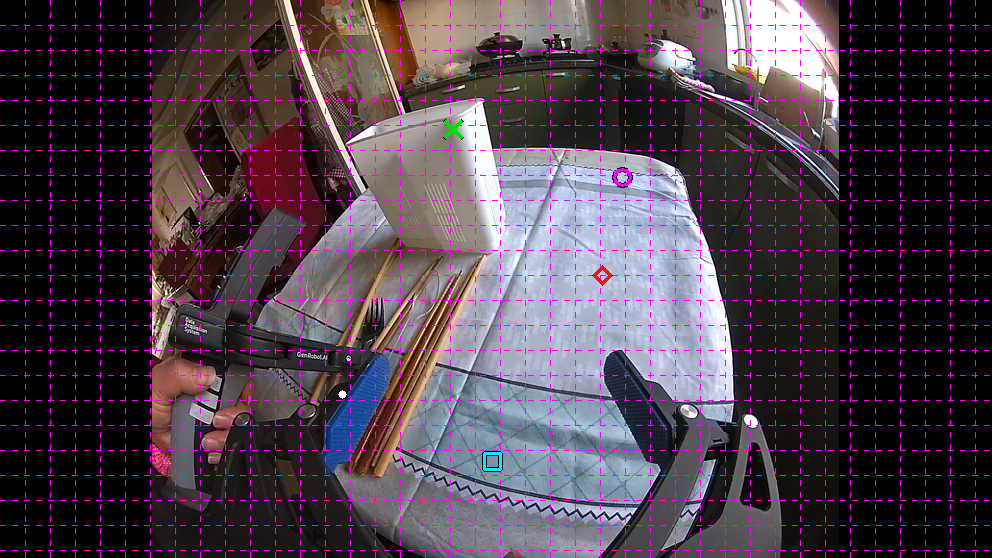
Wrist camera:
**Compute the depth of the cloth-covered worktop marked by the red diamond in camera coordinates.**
It's 24.3 cm away.

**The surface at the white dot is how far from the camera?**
Approximately 7.8 cm.

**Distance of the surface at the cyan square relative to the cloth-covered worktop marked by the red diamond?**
19.2 cm

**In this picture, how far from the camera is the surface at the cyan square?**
It's 16.0 cm away.

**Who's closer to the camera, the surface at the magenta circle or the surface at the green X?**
Pretty sure it's the surface at the green X.

